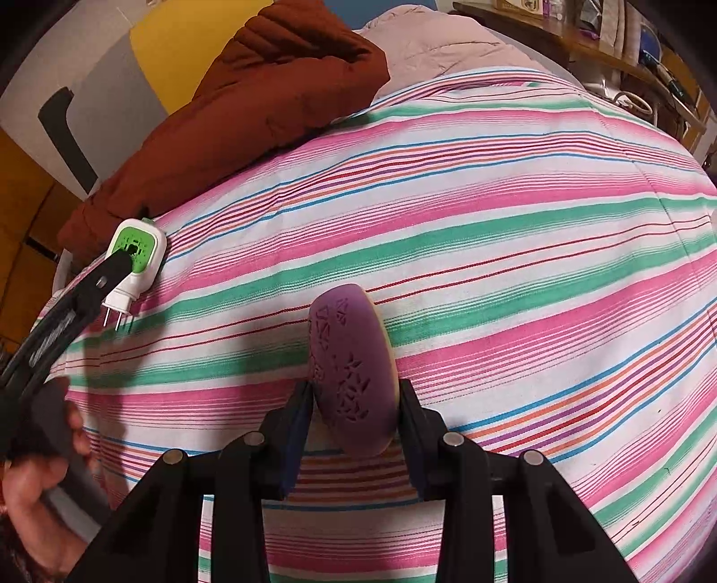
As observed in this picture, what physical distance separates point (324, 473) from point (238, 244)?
6.18 inches

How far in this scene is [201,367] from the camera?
0.16m

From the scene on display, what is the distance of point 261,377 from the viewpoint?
0.14 m

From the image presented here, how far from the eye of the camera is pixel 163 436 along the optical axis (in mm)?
146

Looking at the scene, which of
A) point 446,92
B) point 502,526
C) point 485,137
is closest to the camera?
point 502,526

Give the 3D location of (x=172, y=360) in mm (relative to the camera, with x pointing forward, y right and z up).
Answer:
(163, -127, -33)

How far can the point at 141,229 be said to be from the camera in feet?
0.55

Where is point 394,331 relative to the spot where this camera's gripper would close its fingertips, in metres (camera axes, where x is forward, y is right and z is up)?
(0.009, 0.020, 0.028)

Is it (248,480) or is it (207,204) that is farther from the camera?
(207,204)

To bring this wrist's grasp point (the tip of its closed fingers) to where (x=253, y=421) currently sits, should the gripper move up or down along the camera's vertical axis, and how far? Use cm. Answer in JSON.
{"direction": "down", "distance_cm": 2.3}

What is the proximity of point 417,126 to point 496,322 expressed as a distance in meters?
0.16

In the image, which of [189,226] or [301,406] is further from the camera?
[189,226]

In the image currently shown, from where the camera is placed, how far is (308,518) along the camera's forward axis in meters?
0.11

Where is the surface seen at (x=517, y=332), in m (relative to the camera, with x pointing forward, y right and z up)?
(0.122, 0.084, -0.010)

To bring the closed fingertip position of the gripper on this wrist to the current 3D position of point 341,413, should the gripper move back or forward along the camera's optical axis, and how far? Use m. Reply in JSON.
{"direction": "back", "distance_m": 0.029}

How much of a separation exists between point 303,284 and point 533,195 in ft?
0.52

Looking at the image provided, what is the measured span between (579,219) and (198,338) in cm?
26.6

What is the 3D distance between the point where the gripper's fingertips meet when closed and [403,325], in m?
0.04

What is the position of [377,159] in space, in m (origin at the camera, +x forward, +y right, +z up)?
(0.176, 0.018, 0.111)

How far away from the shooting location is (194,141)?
177 mm

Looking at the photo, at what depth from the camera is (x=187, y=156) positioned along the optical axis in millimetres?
182

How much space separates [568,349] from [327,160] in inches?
8.00

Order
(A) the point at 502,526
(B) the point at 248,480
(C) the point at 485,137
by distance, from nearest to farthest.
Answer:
(B) the point at 248,480
(A) the point at 502,526
(C) the point at 485,137

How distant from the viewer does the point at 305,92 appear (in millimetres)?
149

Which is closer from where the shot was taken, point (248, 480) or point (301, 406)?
point (248, 480)

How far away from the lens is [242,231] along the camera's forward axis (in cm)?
18.3
